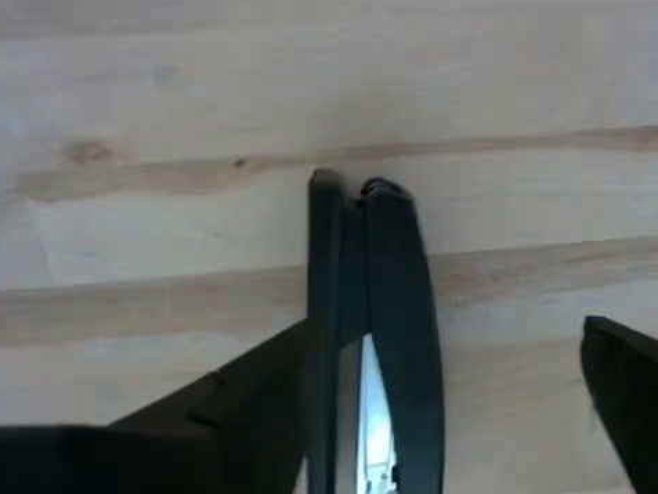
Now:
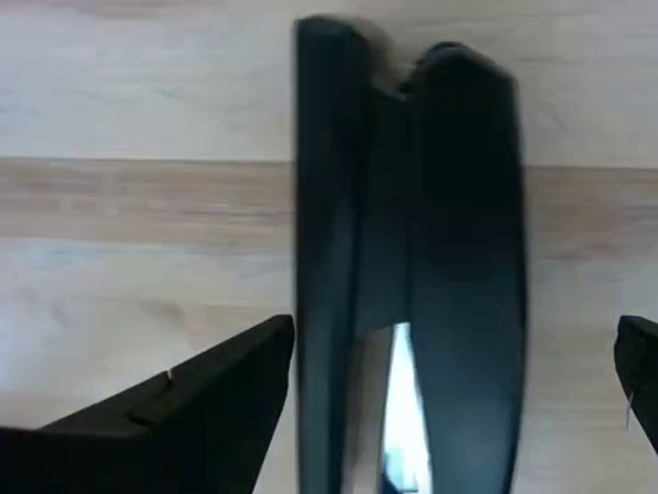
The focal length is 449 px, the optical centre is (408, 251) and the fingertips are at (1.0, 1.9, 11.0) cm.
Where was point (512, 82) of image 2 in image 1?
[413, 201]
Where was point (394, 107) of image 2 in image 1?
[357, 218]
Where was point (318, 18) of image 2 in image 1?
[318, 171]
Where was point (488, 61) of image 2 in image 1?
[400, 190]
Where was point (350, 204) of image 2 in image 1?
[336, 267]
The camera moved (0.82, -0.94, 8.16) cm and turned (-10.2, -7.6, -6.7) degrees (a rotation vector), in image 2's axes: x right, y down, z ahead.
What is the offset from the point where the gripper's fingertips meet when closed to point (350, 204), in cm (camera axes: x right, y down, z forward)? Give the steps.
In image 1: (336, 267)
Lens distortion: small
Without the rotation = (336, 267) rotated by (10.2, 7.6, 6.7) degrees = (399, 182)
Shift in x = 399 - 350 = 49 px
Pixels from centre = 399 - 408 = -9 px
Depth = (focal length * move right - pixels from centre * move ahead) / shift = (449 * 0.82 - (-9) * 8.16) / 49 = (368.18 - (-73.44)) / 49 = 441.62 / 49 = 9.0 cm
Right of the camera = (x - centre x) * depth / focal length = (350 - 408) * 9.0 / 449 = -1.2 cm
Down from the camera = (y - centre y) * depth / focal length = (204 - 251) * 9.0 / 449 = -0.9 cm
From the fingertips = (right, down, depth) - fingertips = (-1.2, -0.9, 9.0) - (1.0, 1.9, 11.0) = (-2.2, -2.8, -2.0) cm
Would the fingertips close on that exact spot? no
